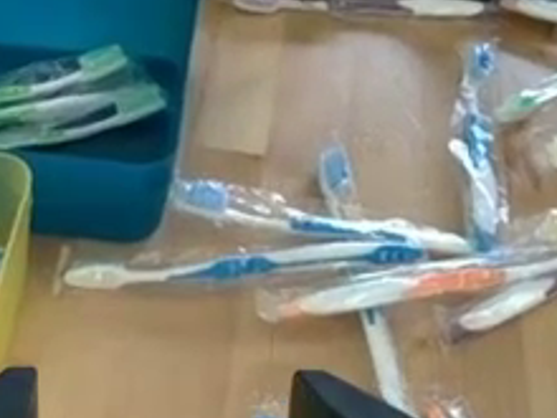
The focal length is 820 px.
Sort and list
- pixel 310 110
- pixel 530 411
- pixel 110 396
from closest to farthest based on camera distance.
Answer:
pixel 110 396, pixel 530 411, pixel 310 110

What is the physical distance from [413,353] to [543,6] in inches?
12.18

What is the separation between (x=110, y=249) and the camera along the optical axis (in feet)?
1.447

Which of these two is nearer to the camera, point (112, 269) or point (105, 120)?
point (112, 269)

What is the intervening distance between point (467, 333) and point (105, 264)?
0.614 feet

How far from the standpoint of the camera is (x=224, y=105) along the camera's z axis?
0.540 meters

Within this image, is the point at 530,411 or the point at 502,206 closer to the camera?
the point at 530,411

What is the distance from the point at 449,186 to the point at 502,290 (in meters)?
0.080

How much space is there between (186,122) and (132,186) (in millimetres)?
124

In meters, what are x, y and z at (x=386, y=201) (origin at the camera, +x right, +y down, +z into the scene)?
(0.058, -0.003, 0.498)

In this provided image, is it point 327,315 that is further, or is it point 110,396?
point 327,315

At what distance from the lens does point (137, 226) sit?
43.5 cm

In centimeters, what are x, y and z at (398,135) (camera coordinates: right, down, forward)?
(7.0, -4.4, 53.9)

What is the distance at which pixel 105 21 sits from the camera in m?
0.541

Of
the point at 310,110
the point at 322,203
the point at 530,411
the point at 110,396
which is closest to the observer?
the point at 110,396

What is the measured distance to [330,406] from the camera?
9.4 cm

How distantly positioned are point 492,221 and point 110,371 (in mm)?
225

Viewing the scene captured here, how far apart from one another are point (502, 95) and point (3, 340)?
1.183 ft

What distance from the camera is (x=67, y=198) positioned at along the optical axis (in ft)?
1.358

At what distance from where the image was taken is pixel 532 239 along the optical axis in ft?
1.578

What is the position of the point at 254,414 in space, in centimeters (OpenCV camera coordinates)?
(-1.2, 9.7, 38.9)

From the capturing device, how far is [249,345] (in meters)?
0.415

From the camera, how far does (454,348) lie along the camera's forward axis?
0.434 meters
